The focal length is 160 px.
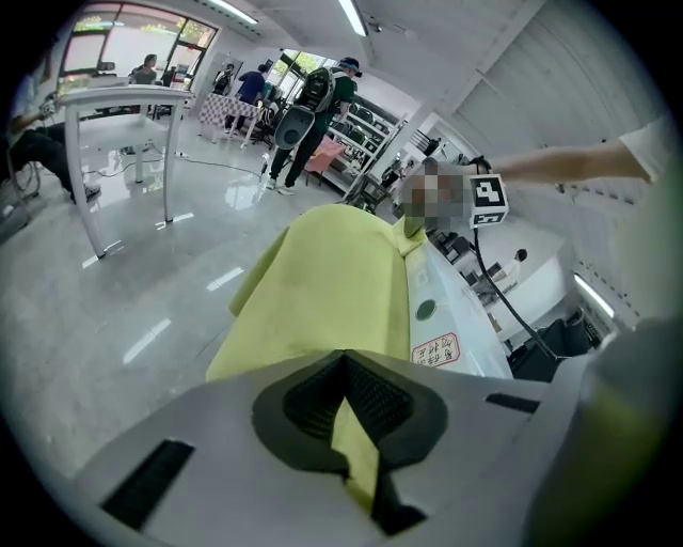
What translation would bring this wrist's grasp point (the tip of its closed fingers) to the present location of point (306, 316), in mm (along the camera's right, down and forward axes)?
(-35, -18, 13)

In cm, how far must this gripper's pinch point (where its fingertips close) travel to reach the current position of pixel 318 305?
4.6

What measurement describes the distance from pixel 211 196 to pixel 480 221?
1759 mm

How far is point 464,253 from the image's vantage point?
3.78 metres

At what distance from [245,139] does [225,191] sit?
2105 mm

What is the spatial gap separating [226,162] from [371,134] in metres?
2.58

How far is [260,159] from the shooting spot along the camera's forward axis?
7.266 ft

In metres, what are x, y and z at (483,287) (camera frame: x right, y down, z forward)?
(2.999, 0.319, 2.713)

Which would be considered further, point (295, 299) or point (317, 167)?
point (317, 167)

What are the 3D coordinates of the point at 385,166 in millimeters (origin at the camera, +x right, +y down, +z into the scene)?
(912, -2186, 2871)

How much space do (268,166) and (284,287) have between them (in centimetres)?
292.8

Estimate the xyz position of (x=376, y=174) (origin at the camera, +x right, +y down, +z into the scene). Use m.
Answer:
(0.726, -2.040, 2.992)

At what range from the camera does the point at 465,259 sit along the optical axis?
3751 mm

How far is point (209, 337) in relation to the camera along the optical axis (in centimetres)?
60.5

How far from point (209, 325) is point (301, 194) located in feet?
6.57

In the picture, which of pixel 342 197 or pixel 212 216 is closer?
pixel 212 216

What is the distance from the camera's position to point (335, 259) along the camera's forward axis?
0.615 feet

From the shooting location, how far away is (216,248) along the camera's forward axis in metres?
0.89

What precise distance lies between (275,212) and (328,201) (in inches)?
48.46

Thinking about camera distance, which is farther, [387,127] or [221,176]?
[387,127]

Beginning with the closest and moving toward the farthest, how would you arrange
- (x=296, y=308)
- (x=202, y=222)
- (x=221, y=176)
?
(x=296, y=308)
(x=202, y=222)
(x=221, y=176)

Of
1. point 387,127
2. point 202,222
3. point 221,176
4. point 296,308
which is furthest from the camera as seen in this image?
point 387,127

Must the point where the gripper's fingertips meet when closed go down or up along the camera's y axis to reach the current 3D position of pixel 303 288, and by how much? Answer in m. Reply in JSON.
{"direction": "up", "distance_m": 0.039}

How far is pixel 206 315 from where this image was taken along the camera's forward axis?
2.128 feet

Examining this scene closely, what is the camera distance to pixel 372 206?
3.07 meters

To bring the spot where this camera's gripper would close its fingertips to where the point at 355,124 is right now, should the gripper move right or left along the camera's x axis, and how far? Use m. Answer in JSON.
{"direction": "right", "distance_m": 0.276}

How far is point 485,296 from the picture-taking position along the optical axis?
2702mm
